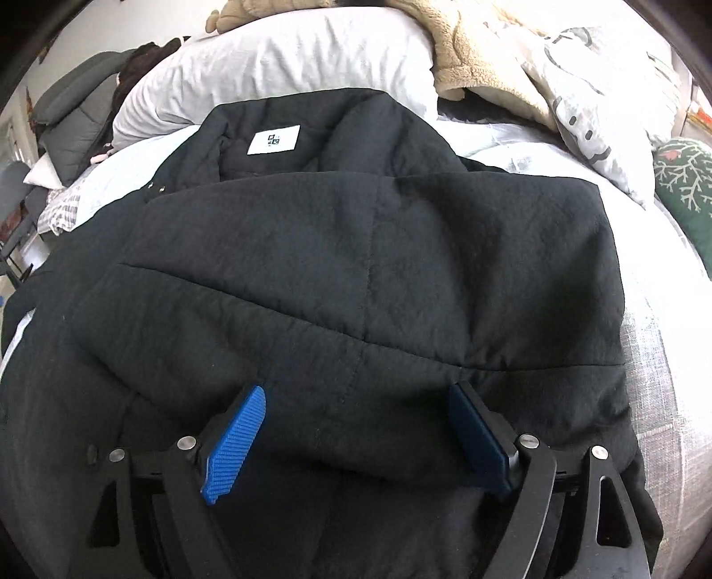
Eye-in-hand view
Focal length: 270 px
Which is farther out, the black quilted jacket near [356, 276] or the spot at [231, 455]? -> black quilted jacket near [356, 276]
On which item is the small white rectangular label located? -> On the black jacket
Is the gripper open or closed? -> The gripper is open.
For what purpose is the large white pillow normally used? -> Supporting the head during sleep
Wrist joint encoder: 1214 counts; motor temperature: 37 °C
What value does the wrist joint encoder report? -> The wrist joint encoder reports 1214 counts.
